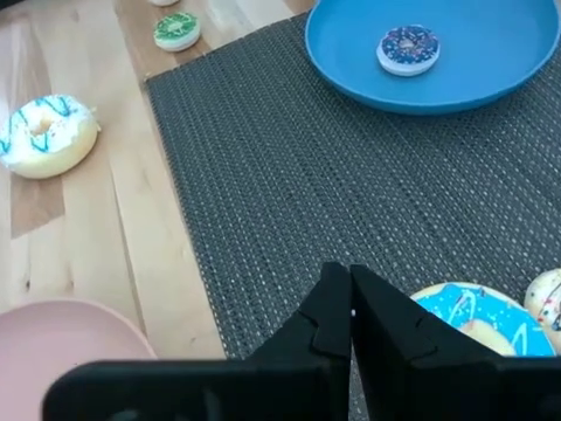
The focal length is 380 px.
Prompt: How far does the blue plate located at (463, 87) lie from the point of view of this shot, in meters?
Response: roughly 0.291 meters

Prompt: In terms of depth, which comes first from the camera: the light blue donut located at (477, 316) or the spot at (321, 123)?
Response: the light blue donut located at (477, 316)

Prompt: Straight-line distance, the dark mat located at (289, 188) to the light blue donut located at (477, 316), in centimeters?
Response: roughly 15.2 centimeters

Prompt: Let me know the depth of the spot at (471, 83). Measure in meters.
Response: roughly 0.290 meters

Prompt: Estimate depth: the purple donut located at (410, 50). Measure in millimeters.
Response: roughly 305 millimeters

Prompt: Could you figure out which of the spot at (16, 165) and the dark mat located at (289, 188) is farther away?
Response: the spot at (16, 165)

